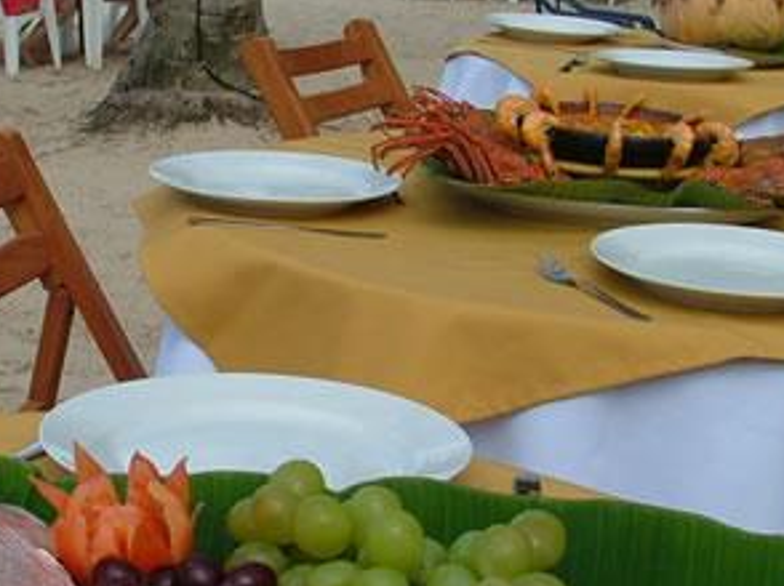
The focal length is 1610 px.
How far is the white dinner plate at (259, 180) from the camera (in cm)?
250.8
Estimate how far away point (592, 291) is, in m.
1.961
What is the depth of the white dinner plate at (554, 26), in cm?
439.5
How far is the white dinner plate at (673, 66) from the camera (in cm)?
365.2
